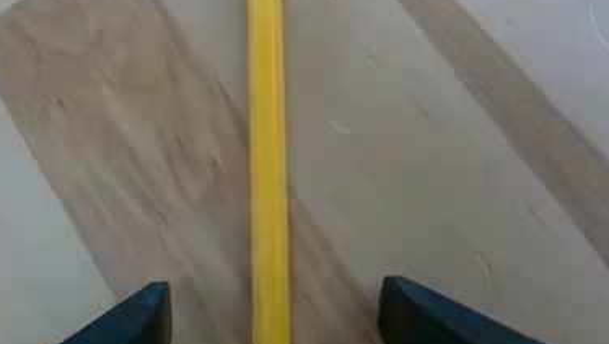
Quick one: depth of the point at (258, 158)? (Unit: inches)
4.4
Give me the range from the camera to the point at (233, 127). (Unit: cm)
11.8
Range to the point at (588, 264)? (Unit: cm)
11.3
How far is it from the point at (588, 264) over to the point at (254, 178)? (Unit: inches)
2.7
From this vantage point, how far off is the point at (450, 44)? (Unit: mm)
123
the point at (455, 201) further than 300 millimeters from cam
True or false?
False
